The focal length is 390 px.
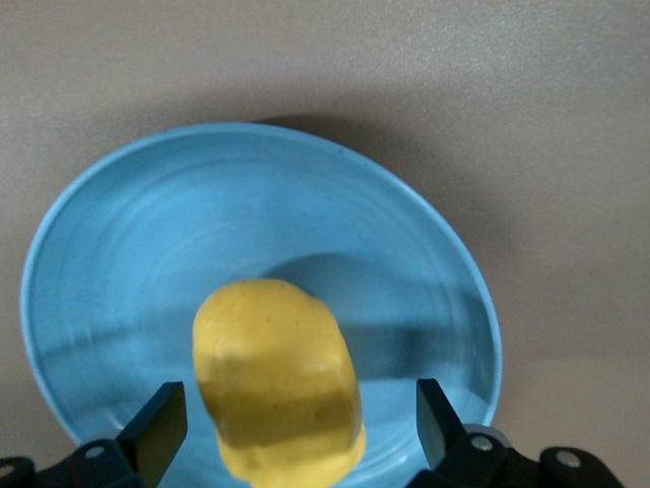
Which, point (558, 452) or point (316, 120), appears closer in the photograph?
point (558, 452)

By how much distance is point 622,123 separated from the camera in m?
0.136

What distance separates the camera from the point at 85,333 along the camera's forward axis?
0.577ft

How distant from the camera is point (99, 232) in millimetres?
159

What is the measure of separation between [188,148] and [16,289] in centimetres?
12.3

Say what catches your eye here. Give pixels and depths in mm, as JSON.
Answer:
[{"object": "potato", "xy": [276, 378], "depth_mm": 132}]

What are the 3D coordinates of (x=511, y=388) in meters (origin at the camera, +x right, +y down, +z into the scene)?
(0.083, 0.065, 0.176)

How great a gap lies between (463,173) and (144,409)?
13.8 centimetres

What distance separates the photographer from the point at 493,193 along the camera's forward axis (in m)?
0.148

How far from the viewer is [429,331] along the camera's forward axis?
161 millimetres

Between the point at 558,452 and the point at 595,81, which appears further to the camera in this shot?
the point at 595,81

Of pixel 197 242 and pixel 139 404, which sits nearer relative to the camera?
pixel 197 242

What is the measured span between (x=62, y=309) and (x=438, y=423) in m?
0.159

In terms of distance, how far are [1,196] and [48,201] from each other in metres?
0.022

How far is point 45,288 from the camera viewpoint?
0.163 meters

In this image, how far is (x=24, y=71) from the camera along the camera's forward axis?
152 mm

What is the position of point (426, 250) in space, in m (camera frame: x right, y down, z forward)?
(0.037, 0.002, 0.148)

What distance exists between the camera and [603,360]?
0.166 metres
